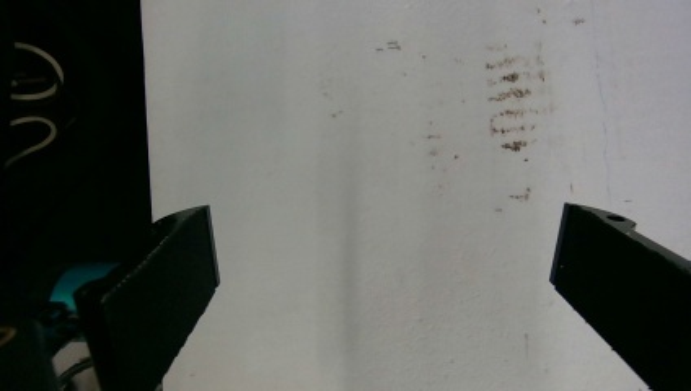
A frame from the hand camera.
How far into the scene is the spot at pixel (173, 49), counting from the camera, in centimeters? 23.1 centimetres
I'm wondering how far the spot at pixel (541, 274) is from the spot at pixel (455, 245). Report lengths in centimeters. 6.1 centimetres
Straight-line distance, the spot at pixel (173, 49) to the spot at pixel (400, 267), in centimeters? 20.6 centimetres
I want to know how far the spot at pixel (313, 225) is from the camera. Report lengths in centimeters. 23.0 centimetres
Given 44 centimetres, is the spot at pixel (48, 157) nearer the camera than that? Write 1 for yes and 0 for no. 1
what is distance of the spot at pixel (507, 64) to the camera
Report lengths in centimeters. 23.5 centimetres
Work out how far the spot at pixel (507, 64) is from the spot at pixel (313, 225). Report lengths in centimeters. 16.7 centimetres
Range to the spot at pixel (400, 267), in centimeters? 23.1 centimetres
